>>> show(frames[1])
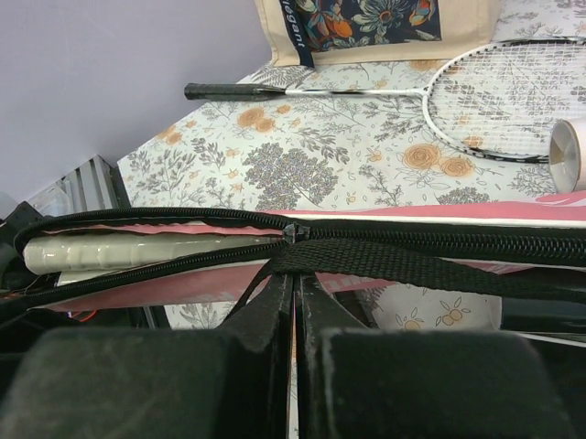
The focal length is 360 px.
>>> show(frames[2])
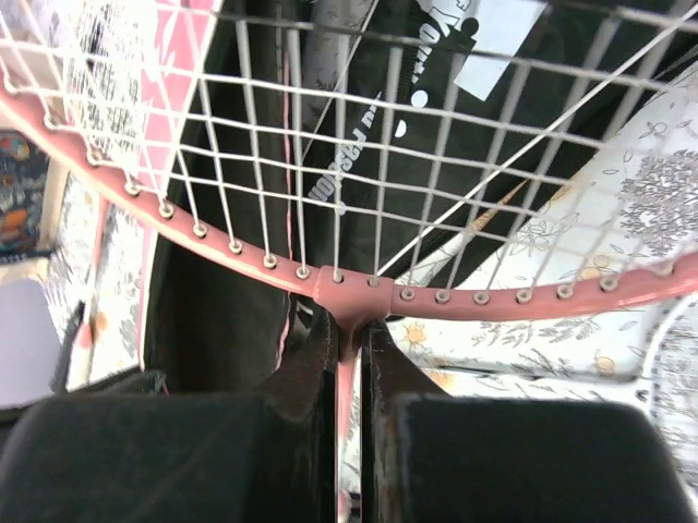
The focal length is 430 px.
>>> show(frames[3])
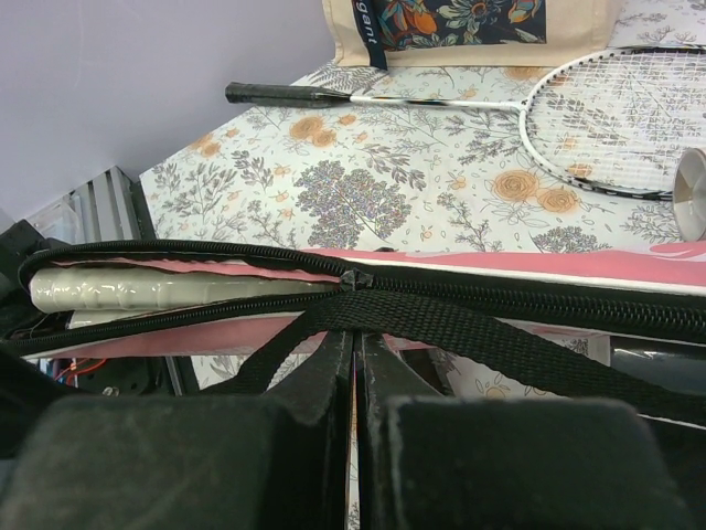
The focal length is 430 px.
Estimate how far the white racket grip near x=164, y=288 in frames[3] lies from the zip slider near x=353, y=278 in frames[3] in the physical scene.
8.7 cm
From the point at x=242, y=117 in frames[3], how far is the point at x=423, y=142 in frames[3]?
28.8 cm
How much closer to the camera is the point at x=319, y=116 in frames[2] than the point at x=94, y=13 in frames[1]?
17.9 cm
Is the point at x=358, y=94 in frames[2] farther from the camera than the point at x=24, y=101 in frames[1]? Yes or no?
No
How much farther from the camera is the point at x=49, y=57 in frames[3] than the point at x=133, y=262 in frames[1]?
34.2 cm
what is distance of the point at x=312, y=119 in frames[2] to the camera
34.8 cm
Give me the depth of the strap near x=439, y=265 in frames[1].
12.1 cm
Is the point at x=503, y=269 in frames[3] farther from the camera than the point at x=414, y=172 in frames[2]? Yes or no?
No
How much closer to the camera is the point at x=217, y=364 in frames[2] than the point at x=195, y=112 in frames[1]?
29.4 cm
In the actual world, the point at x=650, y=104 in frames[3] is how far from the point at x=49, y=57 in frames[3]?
66.8 cm
